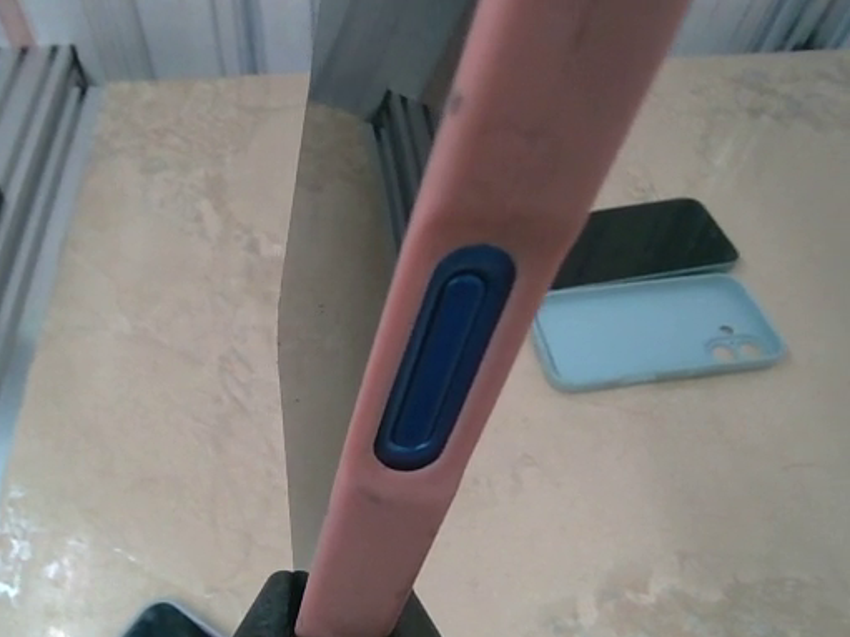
**For a narrow frame that holds only half the photo, left or right, which half should go in so the part of the pink phone case at pixel (558,64) is excluded?
[A] right
[B] left**
B

**After a horizontal flip (left swapped with right), which half of the image would the part of the pink phone case at pixel (558,64) be in, left or right?
[A] right
[B] left**
B

